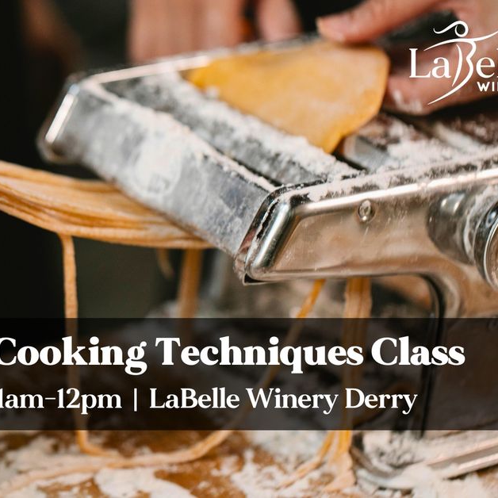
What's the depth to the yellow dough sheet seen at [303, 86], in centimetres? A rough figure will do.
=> 76 centimetres.
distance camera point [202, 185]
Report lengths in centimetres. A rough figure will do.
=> 70 centimetres.
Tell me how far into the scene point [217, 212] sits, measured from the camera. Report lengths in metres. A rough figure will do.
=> 0.68 metres.
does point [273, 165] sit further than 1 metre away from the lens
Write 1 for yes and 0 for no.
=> 0
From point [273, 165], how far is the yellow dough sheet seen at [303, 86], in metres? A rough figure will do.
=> 0.09 metres.
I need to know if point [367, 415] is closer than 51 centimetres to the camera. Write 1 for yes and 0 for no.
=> 0
